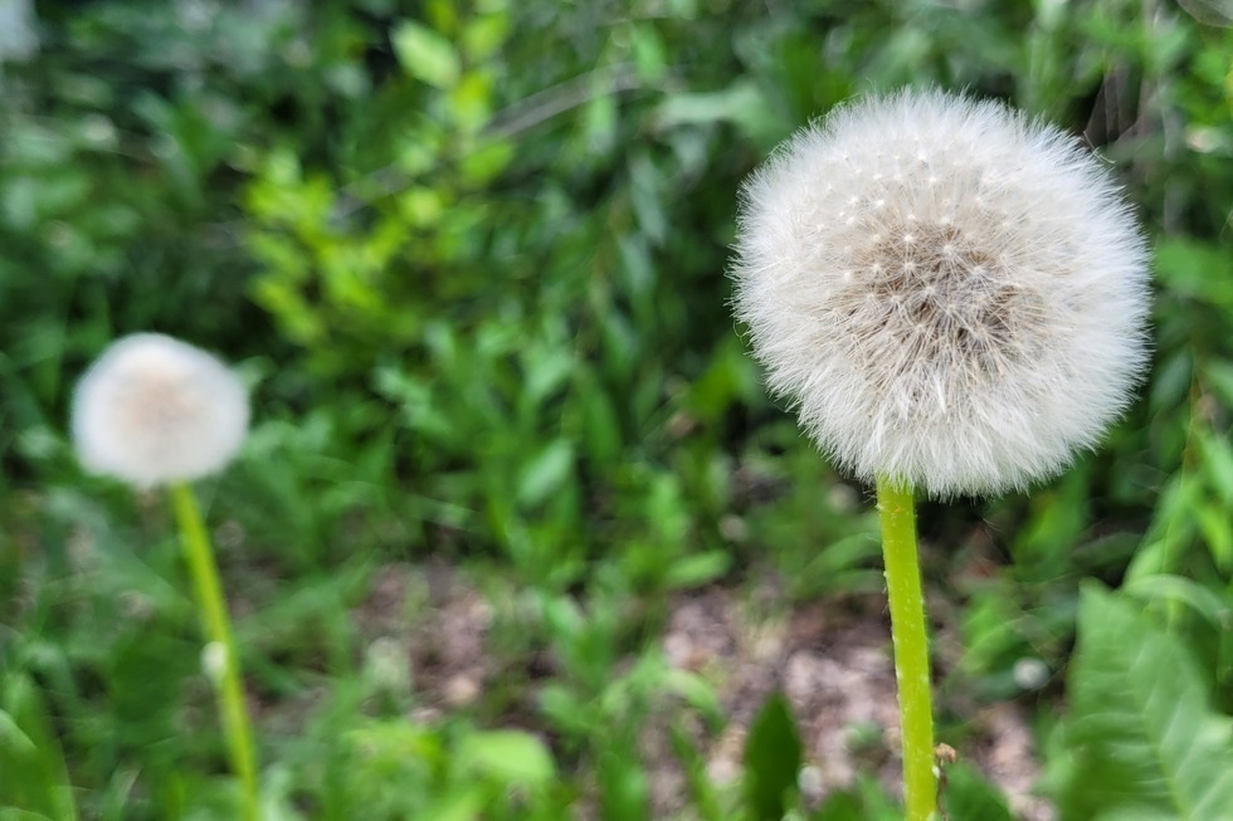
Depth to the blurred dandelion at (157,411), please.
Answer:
Around 318 mm
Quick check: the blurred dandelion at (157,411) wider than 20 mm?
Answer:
Yes
